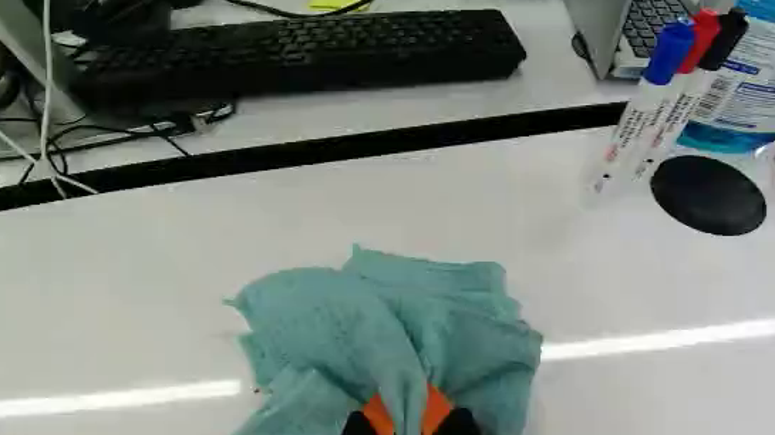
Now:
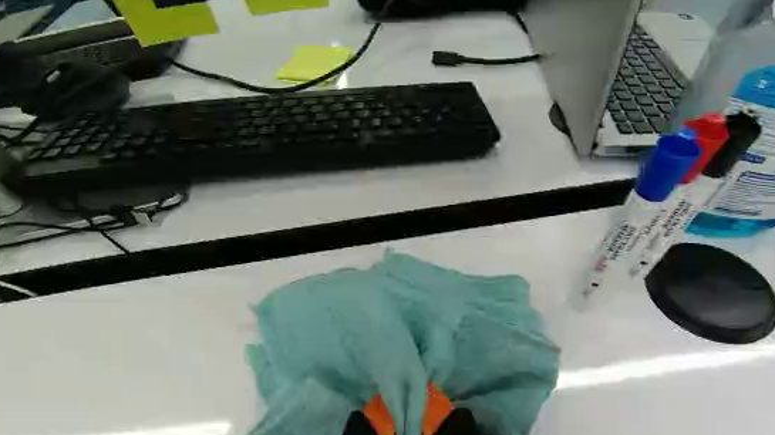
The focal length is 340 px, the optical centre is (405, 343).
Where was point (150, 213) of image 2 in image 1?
[207, 121]
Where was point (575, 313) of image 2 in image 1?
[586, 211]
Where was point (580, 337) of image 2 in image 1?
[590, 227]
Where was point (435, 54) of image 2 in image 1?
out of view
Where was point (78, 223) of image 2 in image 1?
[142, 129]
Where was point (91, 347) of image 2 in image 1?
[165, 229]
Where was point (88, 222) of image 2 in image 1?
[151, 127]
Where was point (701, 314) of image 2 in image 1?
[698, 212]
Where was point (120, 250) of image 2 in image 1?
[181, 153]
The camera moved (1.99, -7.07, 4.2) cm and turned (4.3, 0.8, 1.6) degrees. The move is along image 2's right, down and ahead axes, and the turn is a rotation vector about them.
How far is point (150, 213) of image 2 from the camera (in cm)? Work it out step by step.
In image 1: (207, 121)
Lens distortion: small
With the camera's turn undone = (207, 121) rotated by (-4.3, -0.8, -1.6) degrees = (204, 160)
Parallax in x = 204 − 150 = 54 px
Pixels from centre = 204 − 405 = -201 px
Depth = (focal length × move right − pixels from centre × move ahead) ÷ parallax = (340 × 1.99 − (-201) × 4.2) ÷ 54 = (676.6 − (-844.2)) ÷ 54 = 1520.8 ÷ 54 = 28.2 cm
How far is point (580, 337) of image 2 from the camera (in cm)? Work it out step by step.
In image 1: (590, 227)
Lens distortion: small
With the camera's turn undone = (590, 227) rotated by (-4.3, -0.8, -1.6) degrees = (577, 251)
Parallax in y = 251 − 337 = -86 px
Pixels from centre = 251 − 343 = -92 px
Depth = (focal length × move down − pixels from centre × move ahead) ÷ parallax = (340 × (-7.07) − (-92) × 4.2) ÷ (-86) = (-2403.8 − (-386.4)) ÷ (-86) = -2017.4 ÷ (-86) = 23.5 cm
